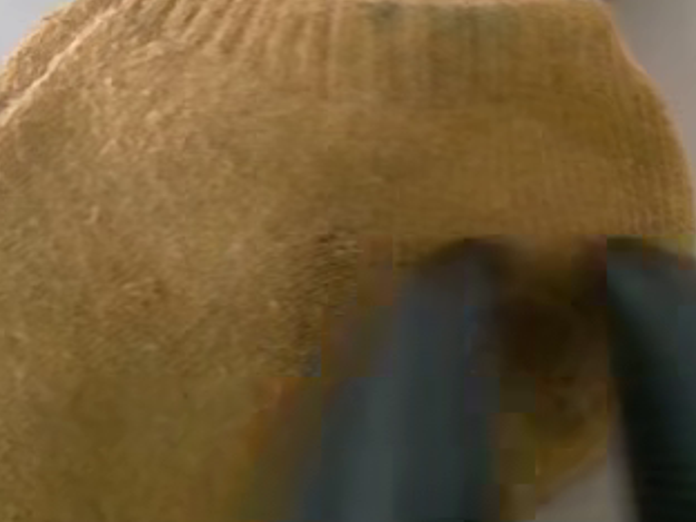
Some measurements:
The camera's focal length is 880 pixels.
Question: I want the one farther from the camera, the spot at x=672, y=50 or the spot at x=518, y=498.
Answer: spot at x=672, y=50

Question: Are the camera and the mustard-yellow knitted sock at x=199, y=242 separated by more than 70 millimeters?
Answer: yes

Question: Report the depth value at the spot at x=442, y=70. In mm, please. Digits only.
Answer: 101

Question: How far does the camera sit from the spot at x=395, y=210 (mm)? Digits only.
Answer: 101

Question: Quick sanity check: the spot at x=284, y=5 more than 300 millimeters out from the camera?
Answer: no

